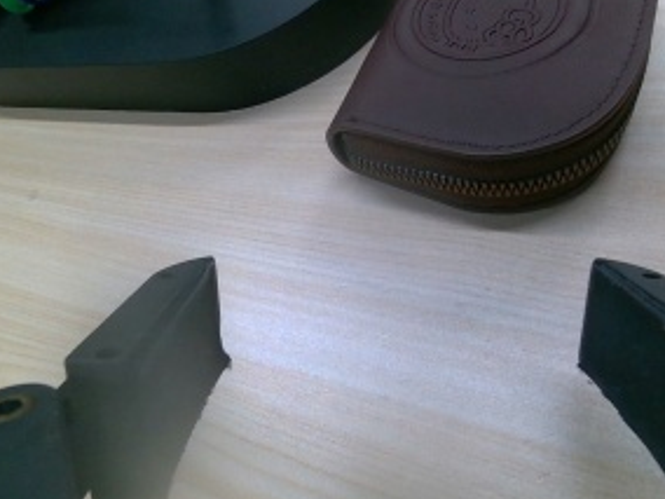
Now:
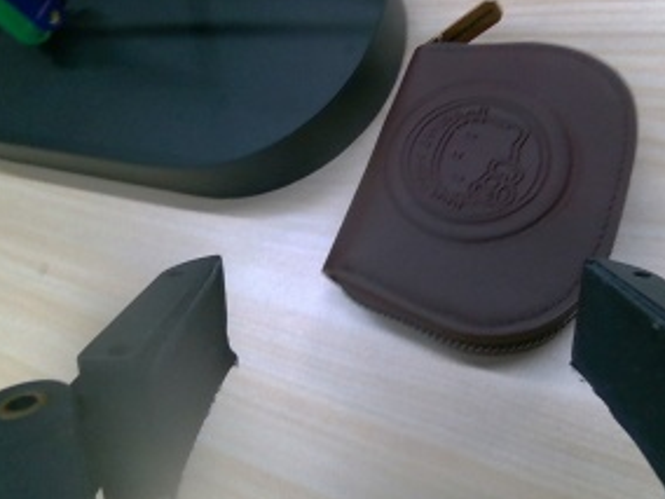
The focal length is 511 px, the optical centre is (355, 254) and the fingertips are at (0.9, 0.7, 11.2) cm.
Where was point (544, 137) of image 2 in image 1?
out of view
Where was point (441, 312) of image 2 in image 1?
[458, 144]
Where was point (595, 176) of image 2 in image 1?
[620, 6]
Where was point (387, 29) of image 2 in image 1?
out of view
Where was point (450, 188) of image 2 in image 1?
[463, 36]
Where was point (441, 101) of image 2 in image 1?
out of view
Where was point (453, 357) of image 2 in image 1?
[472, 222]
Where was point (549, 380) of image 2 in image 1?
[583, 234]
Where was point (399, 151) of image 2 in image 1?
[408, 15]
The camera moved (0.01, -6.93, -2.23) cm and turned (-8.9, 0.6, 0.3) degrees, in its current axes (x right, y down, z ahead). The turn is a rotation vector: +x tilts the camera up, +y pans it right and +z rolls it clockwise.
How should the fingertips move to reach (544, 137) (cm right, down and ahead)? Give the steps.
Same point in image 1: out of view, so can't triangulate
Depth: about 16.4 cm
Right of the camera = (x - centre x) * depth / focal length = (544 - 355) * 16.4 / 511 = 6.1 cm
Down from the camera = (y - centre y) * depth / focal length = (137 - 254) * 16.4 / 511 = -3.8 cm
Offset = (right, down, depth) - fingertips = (6.1, -3.8, 16.4) - (0.9, 0.7, 11.2) = (5.2, -4.5, 5.2) cm
Between the fingers? no
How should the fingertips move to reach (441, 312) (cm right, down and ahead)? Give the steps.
Same point in image 1: (458, 144)
Lens distortion: small
Corrected for the turn = (458, 144) rotated by (8.9, -0.6, -0.3) degrees = (456, 57)
Parallax in y = 57 - 312 = -255 px
Pixels from centre = 57 - 254 = -197 px
Depth = (focal length * move down - pixels from centre * move ahead) / parallax = (511 * (-6.93) - (-197) * (-2.23)) / (-255) = (-3541.23 - 439.31) / (-255) = -3980.54 / (-255) = 15.6 cm
Right of the camera = (x - centre x) * depth / focal length = (441 - 355) * 15.6 / 511 = 2.6 cm
Down from the camera = (y - centre y) * depth / focal length = (312 - 254) * 15.6 / 511 = 1.8 cm
Offset = (right, down, depth) - fingertips = (2.6, 1.8, 15.6) - (0.9, 0.7, 11.2) = (1.7, 1.1, 4.4) cm
Between the fingers? no
